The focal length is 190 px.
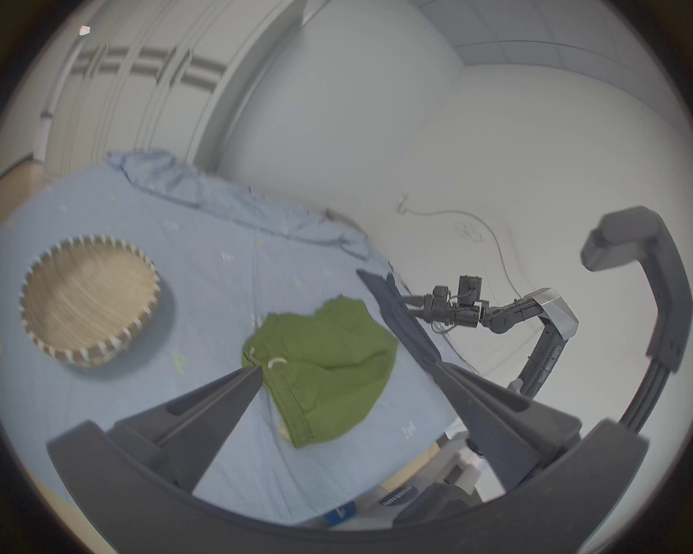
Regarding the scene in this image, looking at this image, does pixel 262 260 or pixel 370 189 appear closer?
pixel 262 260

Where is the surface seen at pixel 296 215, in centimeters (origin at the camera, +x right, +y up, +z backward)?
(-27.5, 33.5, -96.4)

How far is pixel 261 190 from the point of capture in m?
1.550

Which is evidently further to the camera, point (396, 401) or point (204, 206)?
point (204, 206)

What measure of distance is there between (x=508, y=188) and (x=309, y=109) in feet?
5.292

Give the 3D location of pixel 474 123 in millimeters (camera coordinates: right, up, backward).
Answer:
(988, 1192, -1016)

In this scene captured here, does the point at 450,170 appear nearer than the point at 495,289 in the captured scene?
No

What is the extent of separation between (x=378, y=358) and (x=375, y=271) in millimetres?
696

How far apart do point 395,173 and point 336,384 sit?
6.256ft

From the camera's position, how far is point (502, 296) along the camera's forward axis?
30.80 inches

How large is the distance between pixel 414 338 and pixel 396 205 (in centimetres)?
123.4

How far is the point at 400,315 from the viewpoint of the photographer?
833 mm

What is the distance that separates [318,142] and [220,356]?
1792 millimetres

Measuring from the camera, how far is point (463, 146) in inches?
42.90

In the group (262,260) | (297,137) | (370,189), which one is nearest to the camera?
(262,260)

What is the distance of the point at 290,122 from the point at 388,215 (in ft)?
3.907

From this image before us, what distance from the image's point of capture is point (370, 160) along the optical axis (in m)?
1.718

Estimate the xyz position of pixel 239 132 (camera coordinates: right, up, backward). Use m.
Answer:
(-0.888, 1.192, -1.163)

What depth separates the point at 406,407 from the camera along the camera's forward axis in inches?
16.85

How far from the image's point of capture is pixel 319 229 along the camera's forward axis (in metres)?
1.001

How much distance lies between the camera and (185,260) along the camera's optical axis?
392mm

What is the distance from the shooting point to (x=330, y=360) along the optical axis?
1.274ft

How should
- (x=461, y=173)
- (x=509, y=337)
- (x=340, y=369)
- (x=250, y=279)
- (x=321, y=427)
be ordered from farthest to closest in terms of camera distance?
(x=461, y=173) → (x=509, y=337) → (x=250, y=279) → (x=340, y=369) → (x=321, y=427)
